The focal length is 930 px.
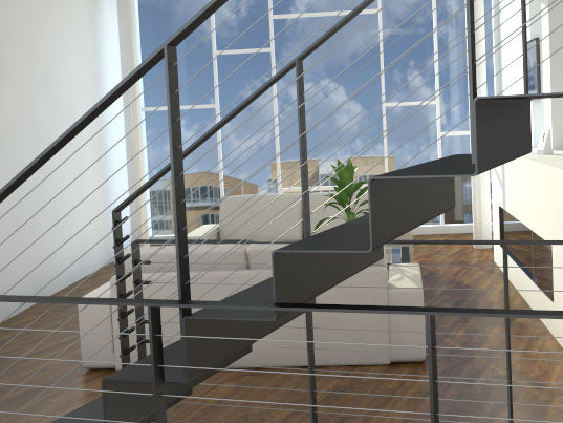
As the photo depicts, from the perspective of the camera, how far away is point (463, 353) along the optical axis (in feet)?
14.3

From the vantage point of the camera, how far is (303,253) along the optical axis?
237 centimetres

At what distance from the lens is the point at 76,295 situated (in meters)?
6.41

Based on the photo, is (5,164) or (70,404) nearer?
(70,404)

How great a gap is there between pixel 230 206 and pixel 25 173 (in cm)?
459

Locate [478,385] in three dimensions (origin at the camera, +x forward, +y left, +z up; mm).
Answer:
(3835, -814, -718)

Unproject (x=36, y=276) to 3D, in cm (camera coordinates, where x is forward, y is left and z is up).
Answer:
(620, 162, -43)

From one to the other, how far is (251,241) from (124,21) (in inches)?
190

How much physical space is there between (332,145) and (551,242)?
228 inches

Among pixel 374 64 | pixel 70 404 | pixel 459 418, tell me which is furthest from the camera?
pixel 374 64

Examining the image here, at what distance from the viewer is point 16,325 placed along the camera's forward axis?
552 centimetres

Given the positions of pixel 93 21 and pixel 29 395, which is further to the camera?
pixel 93 21

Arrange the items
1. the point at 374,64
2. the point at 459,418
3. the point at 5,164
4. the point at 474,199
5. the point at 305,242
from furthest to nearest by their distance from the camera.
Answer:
the point at 374,64 → the point at 474,199 → the point at 5,164 → the point at 459,418 → the point at 305,242

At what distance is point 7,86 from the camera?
230 inches

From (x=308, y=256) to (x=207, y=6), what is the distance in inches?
27.0

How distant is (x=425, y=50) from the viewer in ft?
27.8

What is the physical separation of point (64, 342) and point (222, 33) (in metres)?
4.36

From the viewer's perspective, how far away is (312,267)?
7.99ft

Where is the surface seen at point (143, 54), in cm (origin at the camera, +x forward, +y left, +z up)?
(874, 130, 148)

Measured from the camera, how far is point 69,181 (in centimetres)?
691

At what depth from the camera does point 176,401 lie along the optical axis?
3271 millimetres

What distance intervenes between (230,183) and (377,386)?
5.06 metres

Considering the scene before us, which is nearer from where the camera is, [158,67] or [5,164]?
[5,164]
